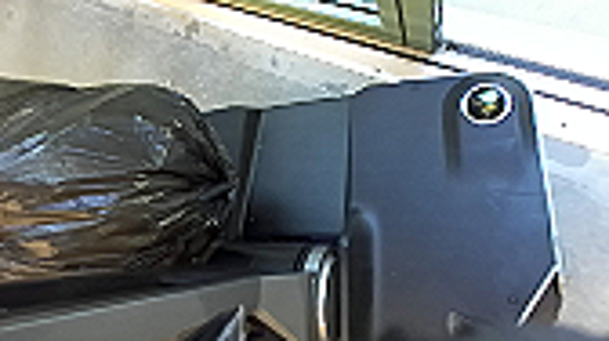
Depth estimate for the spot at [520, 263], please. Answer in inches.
about 14.4 in

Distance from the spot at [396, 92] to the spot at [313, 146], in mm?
about 179 mm

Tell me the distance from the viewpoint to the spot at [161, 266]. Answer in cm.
about 36.6 cm

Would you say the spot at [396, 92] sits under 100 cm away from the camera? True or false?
true

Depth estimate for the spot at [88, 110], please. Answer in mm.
about 328 mm

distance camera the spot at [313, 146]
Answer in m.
about 0.592 m

